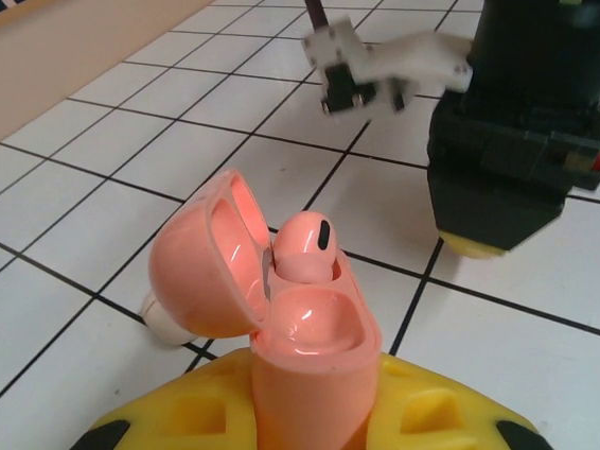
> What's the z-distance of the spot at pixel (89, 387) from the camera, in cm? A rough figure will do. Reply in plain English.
The spot at pixel (89, 387) sits 24 centimetres from the camera.
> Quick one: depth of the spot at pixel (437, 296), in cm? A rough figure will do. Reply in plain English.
The distance from the camera to the spot at pixel (437, 296) is 25 centimetres.
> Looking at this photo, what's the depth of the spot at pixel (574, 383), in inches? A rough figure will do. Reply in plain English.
In camera coordinates, the spot at pixel (574, 383) has a depth of 8 inches.
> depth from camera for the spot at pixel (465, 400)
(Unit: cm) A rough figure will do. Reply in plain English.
The z-distance from the camera to the spot at pixel (465, 400) is 7 centimetres.
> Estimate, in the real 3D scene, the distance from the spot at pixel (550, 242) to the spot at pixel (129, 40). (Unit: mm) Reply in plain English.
The distance separating the spot at pixel (550, 242) and the spot at pixel (129, 40) is roughly 589 millimetres.
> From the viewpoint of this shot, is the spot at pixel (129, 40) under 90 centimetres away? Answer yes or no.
yes
